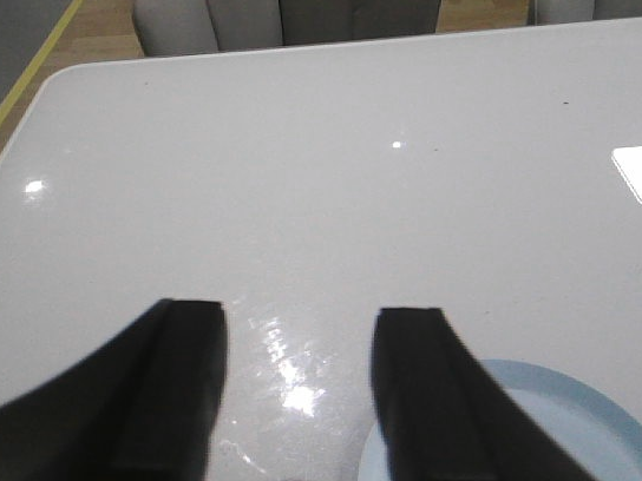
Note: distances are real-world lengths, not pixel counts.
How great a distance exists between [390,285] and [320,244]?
7.5 centimetres

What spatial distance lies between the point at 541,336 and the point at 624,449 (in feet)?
0.290

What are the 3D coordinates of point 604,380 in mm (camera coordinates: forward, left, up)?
(405, -191, -94)

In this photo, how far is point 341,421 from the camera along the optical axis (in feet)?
1.296

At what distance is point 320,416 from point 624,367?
0.211 m

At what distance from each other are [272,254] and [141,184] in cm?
17.5

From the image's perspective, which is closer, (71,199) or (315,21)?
(71,199)

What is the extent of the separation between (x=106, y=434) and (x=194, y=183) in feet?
1.699

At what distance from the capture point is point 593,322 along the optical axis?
1.433 ft

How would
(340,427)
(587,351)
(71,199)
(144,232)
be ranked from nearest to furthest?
1. (340,427)
2. (587,351)
3. (144,232)
4. (71,199)

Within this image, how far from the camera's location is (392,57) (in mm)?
726

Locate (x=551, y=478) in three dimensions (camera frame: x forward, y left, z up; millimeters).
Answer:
(74, -28, -29)

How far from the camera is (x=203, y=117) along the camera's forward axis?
661 millimetres

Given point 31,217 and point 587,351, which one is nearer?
point 587,351

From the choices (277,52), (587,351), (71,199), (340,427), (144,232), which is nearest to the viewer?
(340,427)

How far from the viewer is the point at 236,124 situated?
2.123 feet

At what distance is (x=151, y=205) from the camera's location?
55.9 centimetres

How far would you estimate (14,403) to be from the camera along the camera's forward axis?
0.253 ft

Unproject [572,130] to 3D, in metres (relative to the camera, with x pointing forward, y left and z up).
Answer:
(0.597, -0.257, 0.113)

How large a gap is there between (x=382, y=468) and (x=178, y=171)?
36.1 centimetres

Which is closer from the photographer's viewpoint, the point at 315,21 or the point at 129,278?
the point at 129,278

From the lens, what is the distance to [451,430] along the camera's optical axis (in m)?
0.082

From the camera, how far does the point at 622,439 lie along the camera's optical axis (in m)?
0.376
